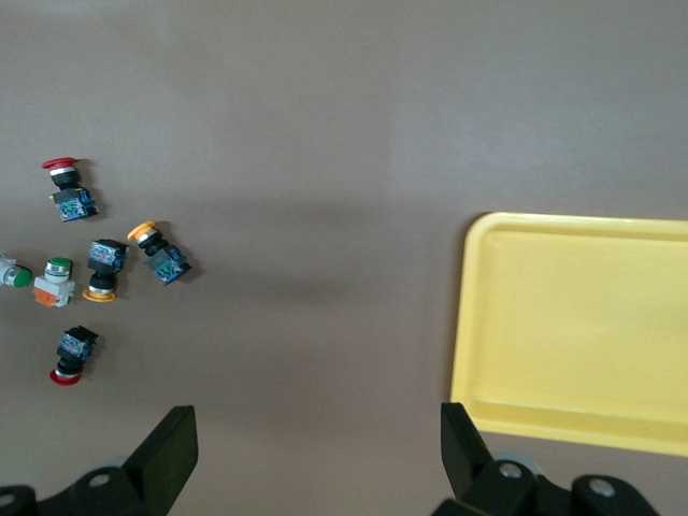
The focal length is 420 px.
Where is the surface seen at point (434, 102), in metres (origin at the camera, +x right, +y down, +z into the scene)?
(0.099, -0.176, 0.463)

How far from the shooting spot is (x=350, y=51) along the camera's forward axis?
46.7 cm

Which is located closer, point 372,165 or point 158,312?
point 372,165

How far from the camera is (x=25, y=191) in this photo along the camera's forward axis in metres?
0.569

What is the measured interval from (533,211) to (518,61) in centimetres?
16.2

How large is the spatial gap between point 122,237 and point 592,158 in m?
0.587

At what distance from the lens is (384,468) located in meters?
0.560

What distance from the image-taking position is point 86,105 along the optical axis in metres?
0.531

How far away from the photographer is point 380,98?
1.548 ft

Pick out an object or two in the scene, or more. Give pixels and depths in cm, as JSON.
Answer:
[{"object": "yellow tray", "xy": [581, 334], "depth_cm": 48.5}, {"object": "yellow-capped buttons", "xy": [159, 257], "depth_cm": 52.3}]

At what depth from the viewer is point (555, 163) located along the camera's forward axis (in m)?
0.455

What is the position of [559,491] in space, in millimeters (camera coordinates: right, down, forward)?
(54, 58, 104)

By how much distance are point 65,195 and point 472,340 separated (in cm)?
54.2

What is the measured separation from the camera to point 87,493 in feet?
0.321

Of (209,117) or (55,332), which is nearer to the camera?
(209,117)

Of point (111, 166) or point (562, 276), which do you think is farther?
point (111, 166)

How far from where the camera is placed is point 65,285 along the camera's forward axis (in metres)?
0.567

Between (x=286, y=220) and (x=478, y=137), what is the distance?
0.805 ft
